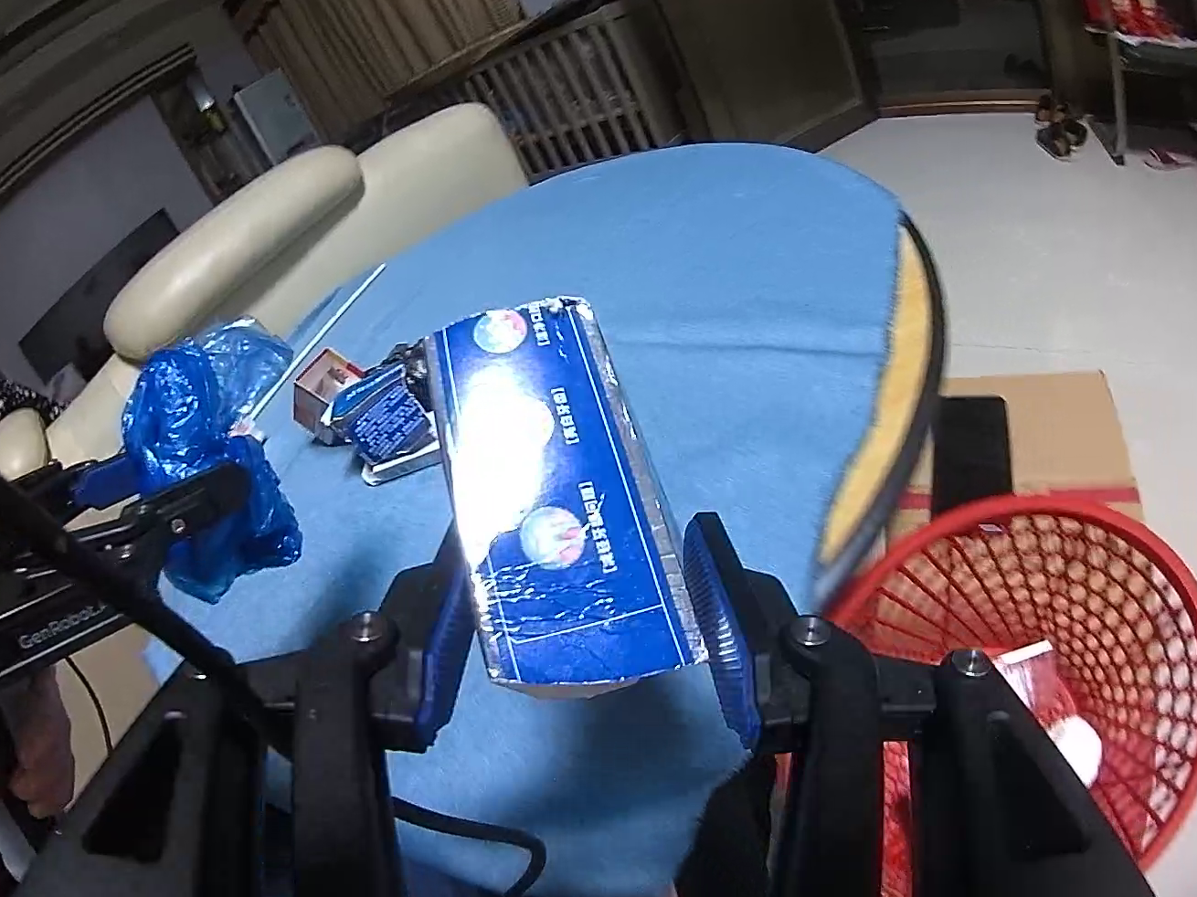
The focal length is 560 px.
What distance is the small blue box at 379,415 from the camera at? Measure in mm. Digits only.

381

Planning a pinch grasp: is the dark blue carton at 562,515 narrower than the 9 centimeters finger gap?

Yep

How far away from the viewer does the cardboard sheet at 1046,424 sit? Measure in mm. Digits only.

358

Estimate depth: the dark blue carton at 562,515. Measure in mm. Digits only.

102

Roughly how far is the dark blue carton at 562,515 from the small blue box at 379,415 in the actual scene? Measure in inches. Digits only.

12.3

